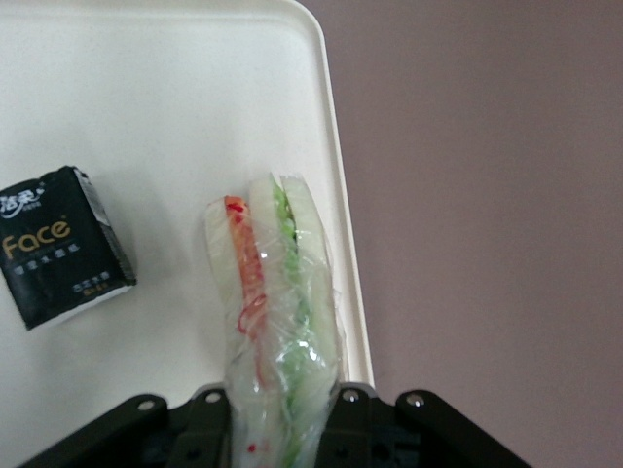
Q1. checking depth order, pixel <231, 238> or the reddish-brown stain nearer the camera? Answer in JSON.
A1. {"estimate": null}

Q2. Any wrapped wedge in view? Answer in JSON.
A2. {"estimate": true}

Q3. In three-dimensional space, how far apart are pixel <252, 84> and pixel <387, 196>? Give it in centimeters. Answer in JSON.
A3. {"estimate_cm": 12.2}

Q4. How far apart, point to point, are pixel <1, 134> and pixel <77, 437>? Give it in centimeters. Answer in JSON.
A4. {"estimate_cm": 21.3}

